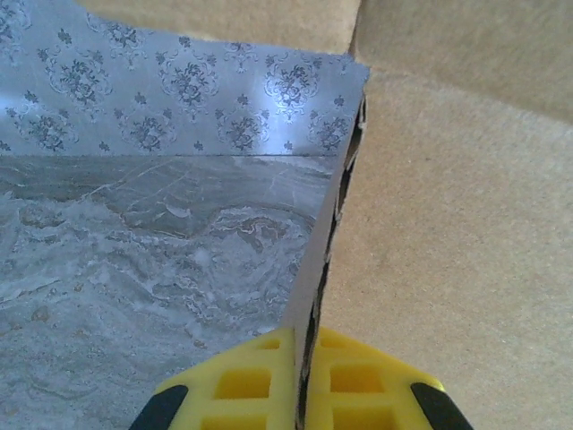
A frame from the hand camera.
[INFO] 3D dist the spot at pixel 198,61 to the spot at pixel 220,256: 8.3 inches.
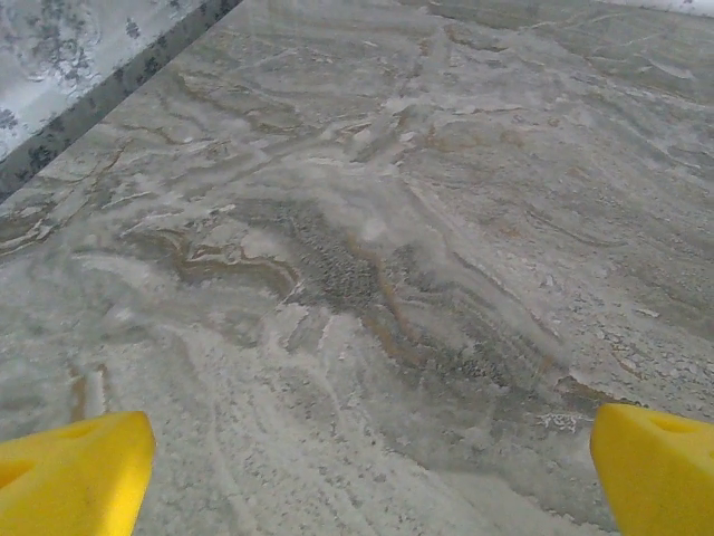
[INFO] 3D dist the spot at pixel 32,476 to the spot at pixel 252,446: 3.5 inches.
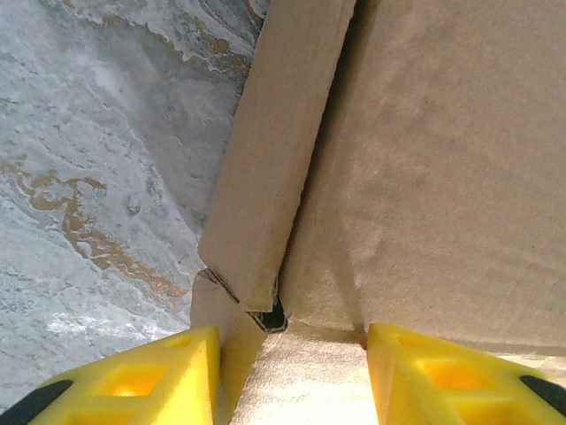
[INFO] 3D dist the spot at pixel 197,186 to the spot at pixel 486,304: 4.5 inches.
